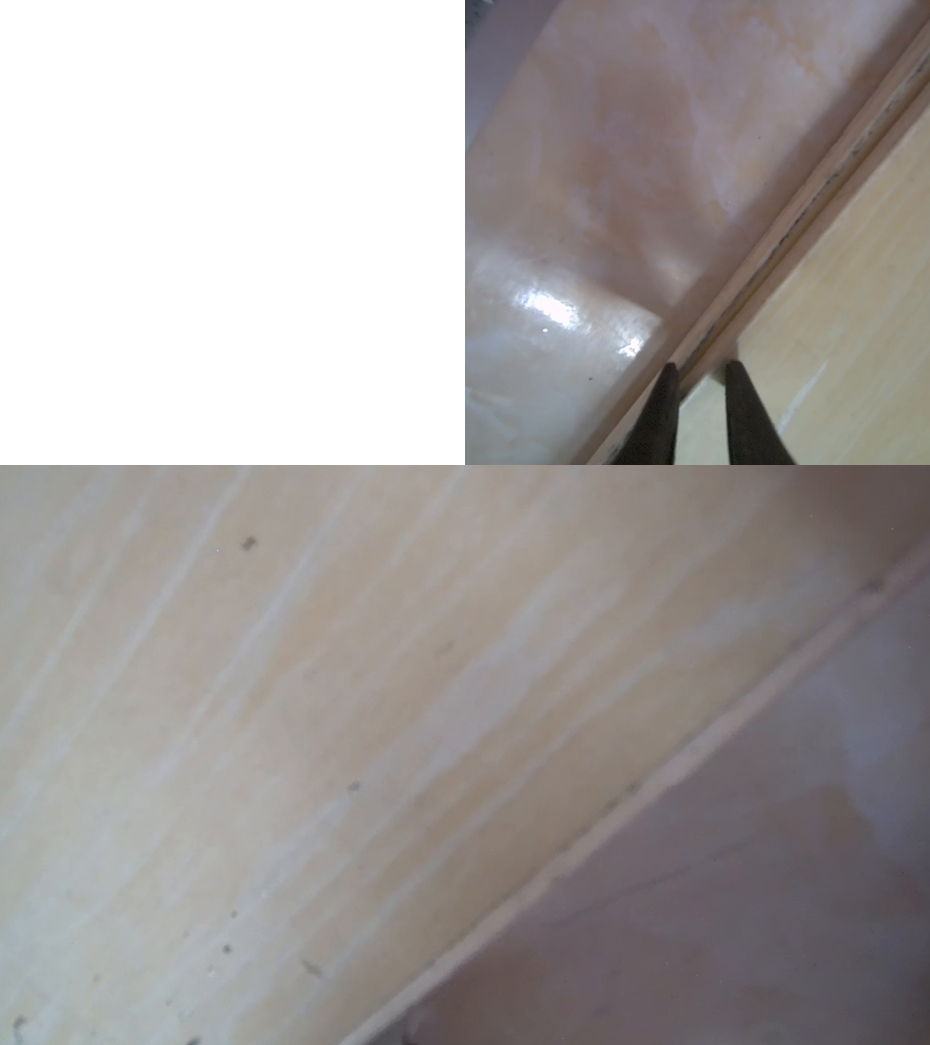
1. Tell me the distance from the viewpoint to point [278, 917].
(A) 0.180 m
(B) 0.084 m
(B)
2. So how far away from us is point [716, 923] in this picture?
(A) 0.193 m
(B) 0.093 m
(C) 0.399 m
(B)
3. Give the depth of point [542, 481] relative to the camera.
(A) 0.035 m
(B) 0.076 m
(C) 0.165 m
(B)
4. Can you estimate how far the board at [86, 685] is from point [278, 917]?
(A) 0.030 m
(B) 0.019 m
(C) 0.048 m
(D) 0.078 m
(C)
